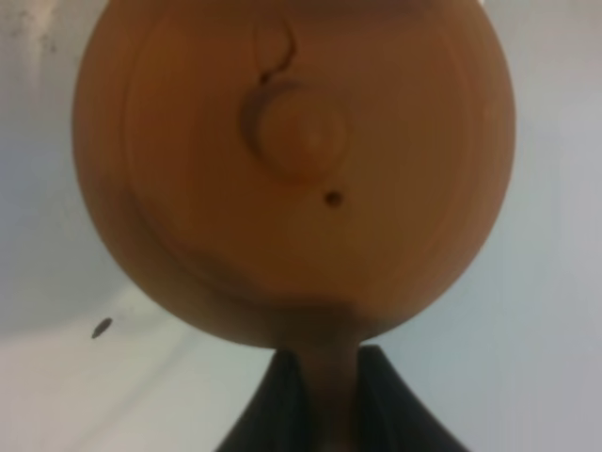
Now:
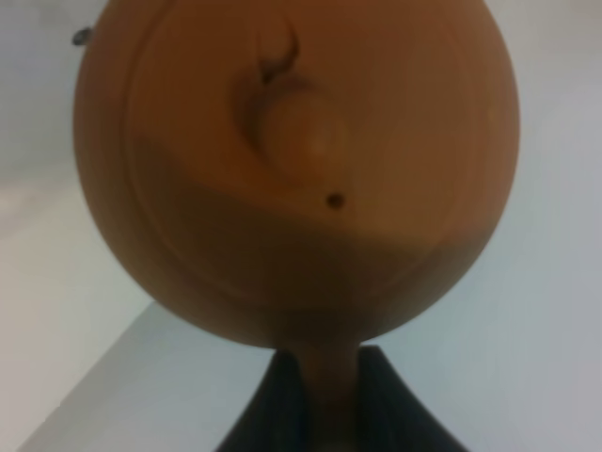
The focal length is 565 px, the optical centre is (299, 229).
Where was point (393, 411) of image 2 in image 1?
on the gripper
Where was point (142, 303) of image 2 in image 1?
hidden
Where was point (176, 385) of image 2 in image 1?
hidden
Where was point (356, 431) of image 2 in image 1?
on the gripper
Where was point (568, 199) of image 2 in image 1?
out of view
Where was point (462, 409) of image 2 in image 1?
out of view
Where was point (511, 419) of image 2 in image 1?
out of view
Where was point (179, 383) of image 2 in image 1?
hidden
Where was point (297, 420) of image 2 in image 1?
on the gripper
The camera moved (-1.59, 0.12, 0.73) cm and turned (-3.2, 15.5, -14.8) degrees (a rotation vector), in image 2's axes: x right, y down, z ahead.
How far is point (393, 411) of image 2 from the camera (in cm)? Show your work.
Match in image 1: it moves with the camera, so can't triangulate
Depth by eye ~ 8.9 cm
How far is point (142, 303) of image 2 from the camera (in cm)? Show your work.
Match in image 1: hidden, so can't triangulate
Depth by eye ~ 37.8 cm
